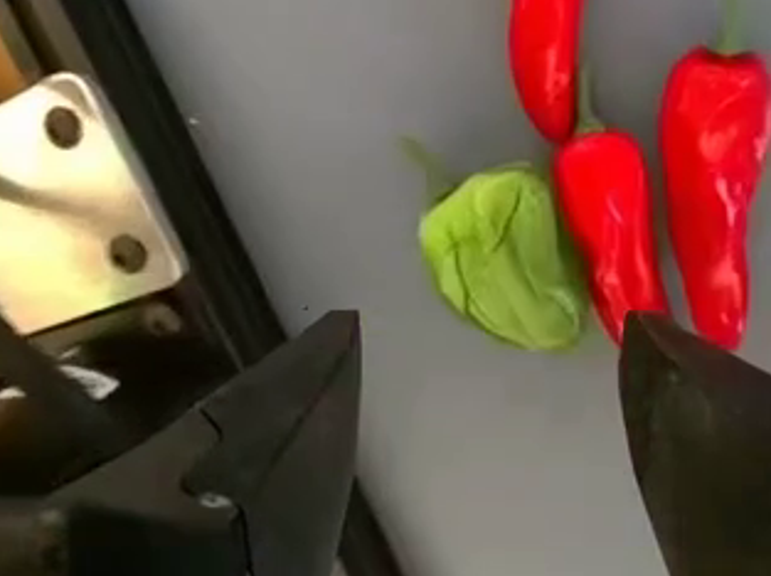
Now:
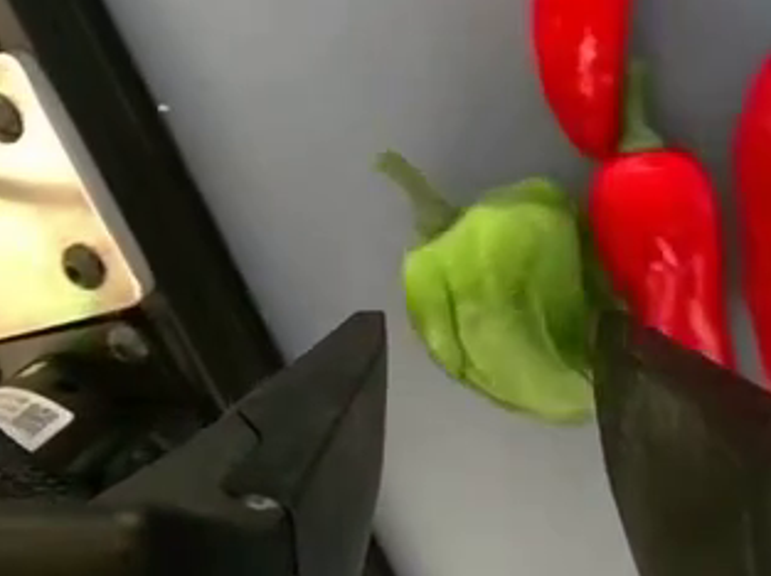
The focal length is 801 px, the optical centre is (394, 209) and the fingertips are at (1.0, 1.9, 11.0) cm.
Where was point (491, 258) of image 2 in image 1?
[485, 215]
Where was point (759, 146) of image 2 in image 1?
[675, 127]
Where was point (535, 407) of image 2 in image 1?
[525, 341]
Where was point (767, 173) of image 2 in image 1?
[682, 147]
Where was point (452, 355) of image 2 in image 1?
[458, 296]
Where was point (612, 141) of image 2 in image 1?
[569, 127]
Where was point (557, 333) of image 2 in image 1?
[537, 274]
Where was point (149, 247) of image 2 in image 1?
[184, 236]
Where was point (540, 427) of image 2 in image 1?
[532, 355]
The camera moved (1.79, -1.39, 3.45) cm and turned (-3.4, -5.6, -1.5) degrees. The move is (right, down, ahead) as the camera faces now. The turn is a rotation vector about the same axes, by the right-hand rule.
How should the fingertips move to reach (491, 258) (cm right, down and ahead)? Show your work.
Same point in image 1: (485, 215)
Lens distortion: small
With the camera's turn undone = (485, 215) rotated by (3.4, 5.6, 1.5) degrees = (566, 171)
Disparity in y = 171 − 258 = -87 px
Pixels from centre = 171 − 209 = -38 px
Depth = (focal length × move down − pixels from centre × move ahead) / disparity = (801 × (-1.39) − (-38) × 3.45) / (-87) = (-1113.39 − (-131.1)) / (-87) = -982.29 / (-87) = 11.3 cm
Right of the camera = (x − centre x) × depth / focal length = (491 − 394) × 11.3 / 801 = 1.4 cm
Down from the camera = (y − centre y) × depth / focal length = (258 − 209) × 11.3 / 801 = 0.7 cm
Offset = (right, down, depth) − fingertips = (1.4, 0.7, 11.3) − (1.0, 1.9, 11.0) = (0.4, -1.2, 0.3) cm
Between the fingers? maybe
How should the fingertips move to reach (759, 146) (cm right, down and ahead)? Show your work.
Same point in image 1: (675, 127)
Lens distortion: small
With the camera's turn undone = (675, 127) rotated by (3.4, 5.6, 1.5) degrees = (772, 83)
Disparity in y = 83 − 146 = -63 px
Pixels from centre = 83 − 209 = -126 px
Depth = (focal length × move down − pixels from centre × move ahead) / disparity = (801 × (-1.39) − (-126) × 3.45) / (-63) = (-1113.39 − (-434.7)) / (-63) = -678.69 / (-63) = 10.8 cm
Right of the camera = (x − centre x) × depth / focal length = (759 − 394) × 10.8 / 801 = 4.9 cm
Down from the camera = (y − centre y) × depth / focal length = (146 − 209) × 10.8 / 801 = -0.8 cm
Offset = (right, down, depth) − fingertips = (4.9, -0.8, 10.8) − (1.0, 1.9, 11.0) = (3.9, -2.7, -0.2) cm
Between the fingers? no
